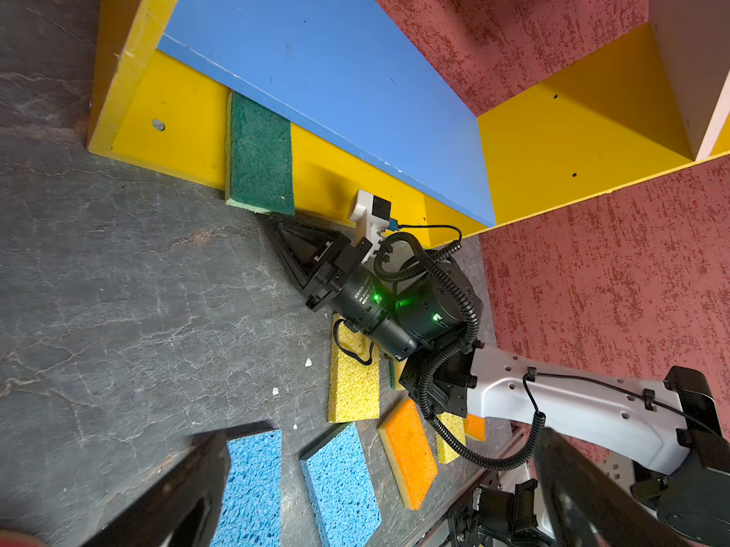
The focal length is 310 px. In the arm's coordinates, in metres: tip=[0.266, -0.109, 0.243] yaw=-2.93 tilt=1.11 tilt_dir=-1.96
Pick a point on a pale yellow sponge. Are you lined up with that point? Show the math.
Pale yellow sponge: at (352, 388)
Going straight down, the gripper lands at: (148, 420)
Offset right in the picture ≈ 0.204 m
Offset up in the picture ≈ 0.024 m
Picture right, in the arm's axes = (cos(yaw), sin(yaw)) = (cos(-2.93), sin(-2.93)) = (-0.978, -0.210)
Picture up, in the arm's axes = (-sin(yaw), cos(yaw)) = (0.210, -0.978)
Move = offset right × picture right + offset up × picture up = 0.204 × (-0.978, -0.210) + 0.024 × (0.210, -0.978) = (-0.194, -0.066) m
New position = tip + move = (0.266, -0.109) + (-0.194, -0.066) = (0.072, -0.175) m
Distance to move = √((-0.194)² + (-0.066)²) = 0.205 m
Lined up (within 0.02 m)? 0.205 ≥ 0.02, so no
